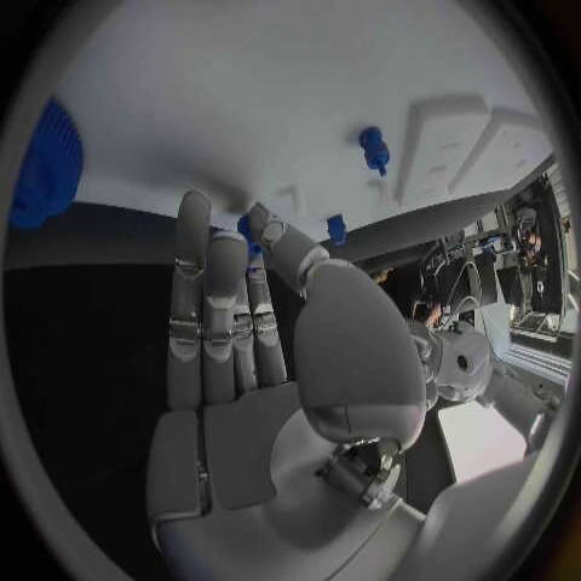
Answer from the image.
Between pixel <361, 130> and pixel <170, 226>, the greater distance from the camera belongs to pixel <170, 226>.
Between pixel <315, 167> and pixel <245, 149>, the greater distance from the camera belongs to pixel <315, 167>.
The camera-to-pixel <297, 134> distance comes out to 2.6 inches.
